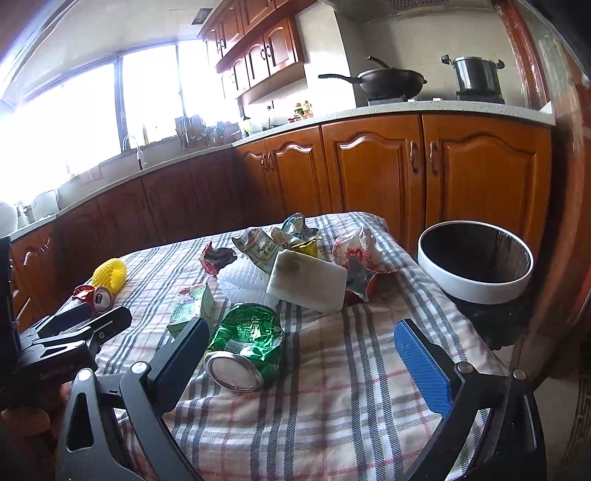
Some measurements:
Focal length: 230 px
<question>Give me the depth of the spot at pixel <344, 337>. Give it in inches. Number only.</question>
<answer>8.5</answer>
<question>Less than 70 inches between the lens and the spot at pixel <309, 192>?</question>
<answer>Yes.</answer>
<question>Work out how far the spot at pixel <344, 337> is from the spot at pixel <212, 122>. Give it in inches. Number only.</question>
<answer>82.2</answer>
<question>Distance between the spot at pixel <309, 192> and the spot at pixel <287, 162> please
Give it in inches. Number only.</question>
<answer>8.3</answer>
